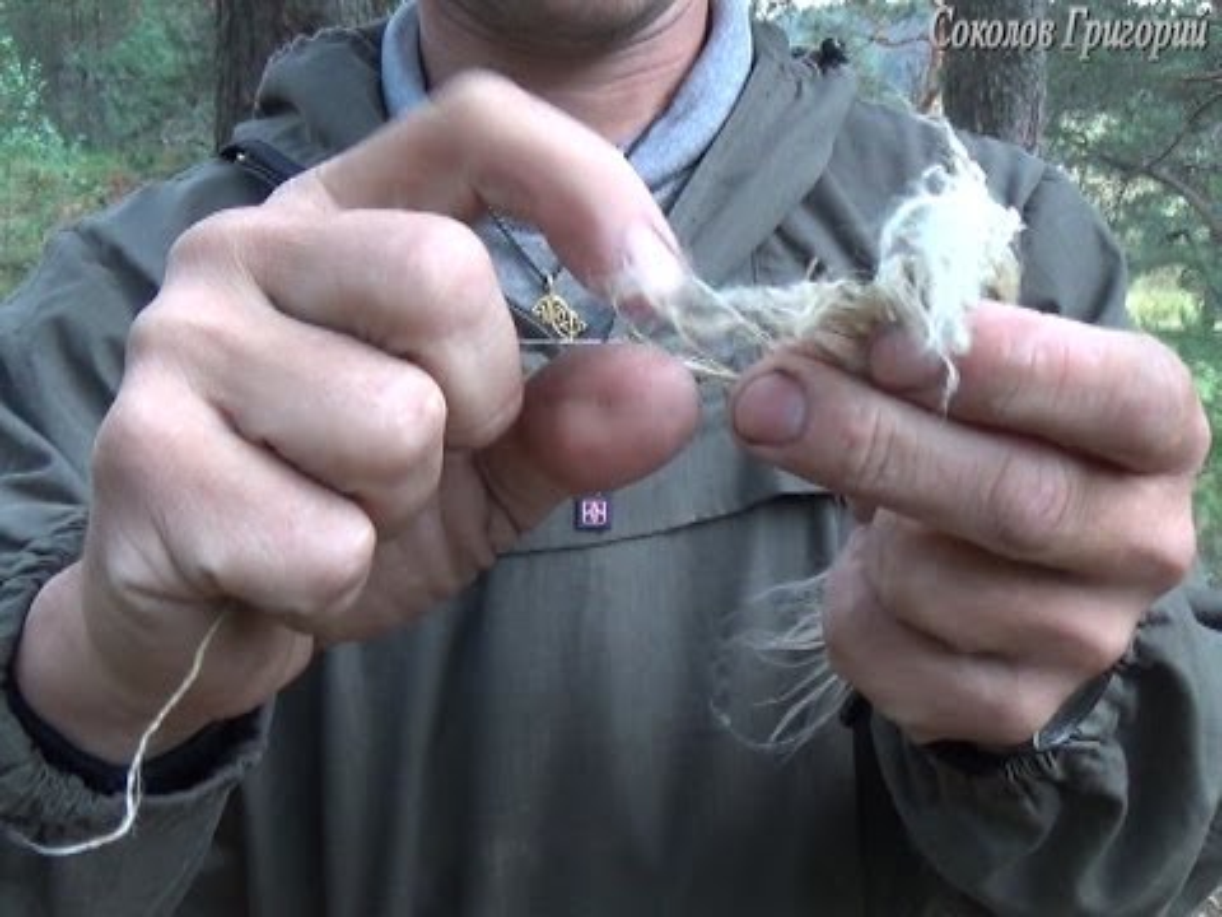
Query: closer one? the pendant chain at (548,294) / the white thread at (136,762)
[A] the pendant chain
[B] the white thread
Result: B
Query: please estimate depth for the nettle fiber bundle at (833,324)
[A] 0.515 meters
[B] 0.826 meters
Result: A
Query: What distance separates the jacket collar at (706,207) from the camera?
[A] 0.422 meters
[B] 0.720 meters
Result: B
